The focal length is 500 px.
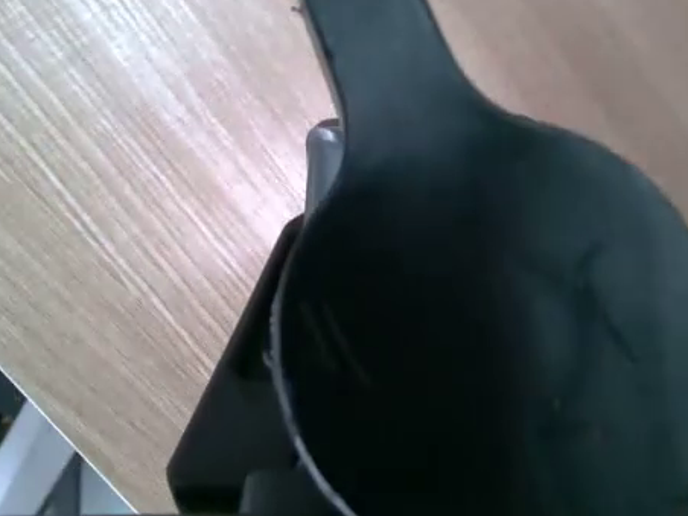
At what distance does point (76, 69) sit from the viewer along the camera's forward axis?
0.733 ft

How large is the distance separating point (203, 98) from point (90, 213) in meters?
0.074

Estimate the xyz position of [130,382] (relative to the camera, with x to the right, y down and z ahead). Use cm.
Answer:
(-9.6, 5.6, 22.4)

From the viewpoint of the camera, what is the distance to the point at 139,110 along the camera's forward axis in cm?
22.9

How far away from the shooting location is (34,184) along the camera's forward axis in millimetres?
218

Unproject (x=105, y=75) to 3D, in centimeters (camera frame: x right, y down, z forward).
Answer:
(-10.8, -8.3, 22.6)

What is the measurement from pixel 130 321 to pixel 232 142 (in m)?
0.095

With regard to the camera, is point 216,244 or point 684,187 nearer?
point 216,244

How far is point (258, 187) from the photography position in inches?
9.46

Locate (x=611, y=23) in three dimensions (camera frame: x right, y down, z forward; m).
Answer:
(0.160, -0.141, 0.291)

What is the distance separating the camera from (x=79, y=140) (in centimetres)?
22.3

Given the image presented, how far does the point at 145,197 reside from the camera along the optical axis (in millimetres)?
228

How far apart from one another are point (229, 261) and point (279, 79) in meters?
0.092

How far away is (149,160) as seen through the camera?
0.752 feet

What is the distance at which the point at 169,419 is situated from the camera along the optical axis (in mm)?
227

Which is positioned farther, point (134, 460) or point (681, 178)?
point (681, 178)

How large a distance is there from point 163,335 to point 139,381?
23mm

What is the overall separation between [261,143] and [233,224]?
4.1 cm

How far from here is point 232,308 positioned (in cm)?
23.5

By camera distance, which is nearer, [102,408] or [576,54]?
[102,408]
